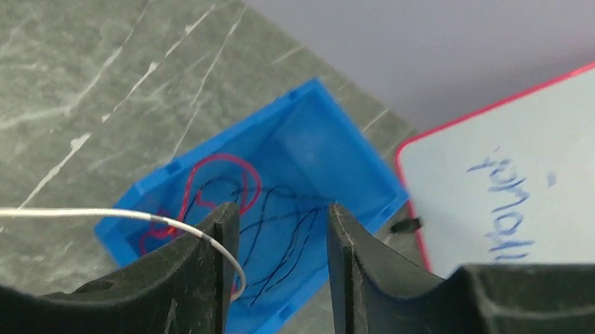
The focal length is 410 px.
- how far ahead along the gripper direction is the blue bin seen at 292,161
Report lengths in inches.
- It's 8.9 inches.
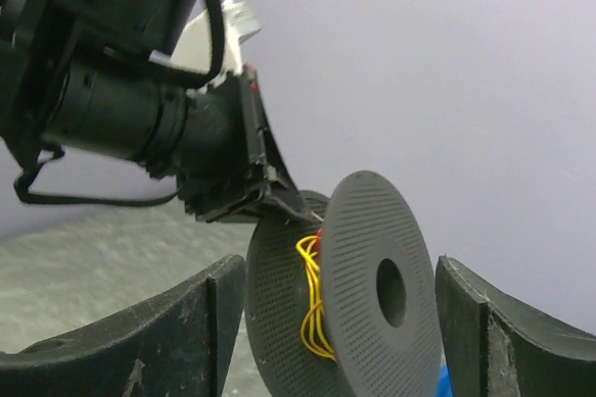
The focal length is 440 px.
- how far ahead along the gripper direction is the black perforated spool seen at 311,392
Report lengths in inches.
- It's 0.9 inches.
